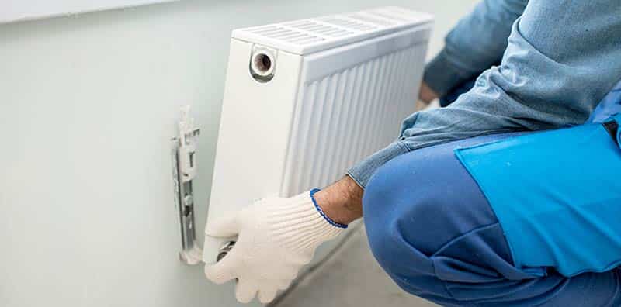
The actual distance between the radiator side panel at (x=251, y=135) and the radiator top grille at (x=331, y=29) is close to 0.2 metres.
The distance between the camera and the point at (x=575, y=102) comes out to 1.2 metres.
From the look of it, the radiator panel at (x=312, y=102) is 1.3 metres from the camera.
Of the point at (x=47, y=53) and the radiator top grille at (x=331, y=29), the one with the larger depth is the radiator top grille at (x=331, y=29).
Seen from the camera, the radiator side panel at (x=251, y=135) lies at a depth of 1.3 metres.
The straight-line distance between the radiator panel at (x=312, y=102) and the point at (x=134, y=22) is 0.3 metres.
